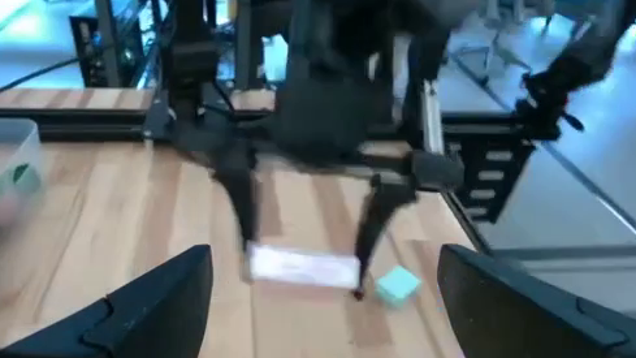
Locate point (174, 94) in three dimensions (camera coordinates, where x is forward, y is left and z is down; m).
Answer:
(0.603, 0.208, -0.123)

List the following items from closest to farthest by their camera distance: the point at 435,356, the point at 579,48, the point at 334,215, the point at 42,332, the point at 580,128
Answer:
the point at 42,332 → the point at 435,356 → the point at 334,215 → the point at 579,48 → the point at 580,128

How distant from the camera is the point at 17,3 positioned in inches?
147.80

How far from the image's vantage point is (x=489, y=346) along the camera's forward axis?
8.6 cm

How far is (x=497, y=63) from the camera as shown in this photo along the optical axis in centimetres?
349.0

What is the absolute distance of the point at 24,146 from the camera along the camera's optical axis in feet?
1.50

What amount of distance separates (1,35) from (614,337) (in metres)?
4.08

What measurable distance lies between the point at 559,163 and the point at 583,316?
8.846 ft

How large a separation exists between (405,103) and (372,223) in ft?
1.46

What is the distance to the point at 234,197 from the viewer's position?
0.27 metres

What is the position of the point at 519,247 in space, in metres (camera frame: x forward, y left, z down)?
(1.814, -0.848, 0.292)

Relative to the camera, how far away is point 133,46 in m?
2.20

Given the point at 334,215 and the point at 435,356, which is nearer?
the point at 435,356

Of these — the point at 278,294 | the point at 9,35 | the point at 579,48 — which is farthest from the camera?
the point at 9,35

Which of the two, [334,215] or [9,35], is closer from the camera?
[334,215]

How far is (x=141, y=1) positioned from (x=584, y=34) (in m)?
2.46

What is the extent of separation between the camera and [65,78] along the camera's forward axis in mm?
2539

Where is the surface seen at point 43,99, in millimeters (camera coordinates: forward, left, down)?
(708, 479, -139)

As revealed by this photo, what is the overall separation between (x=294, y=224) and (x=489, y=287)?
0.44m

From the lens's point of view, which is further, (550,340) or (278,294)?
(278,294)

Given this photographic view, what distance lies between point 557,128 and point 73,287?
2.517 ft

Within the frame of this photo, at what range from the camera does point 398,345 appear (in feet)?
1.30

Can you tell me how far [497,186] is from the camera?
782mm
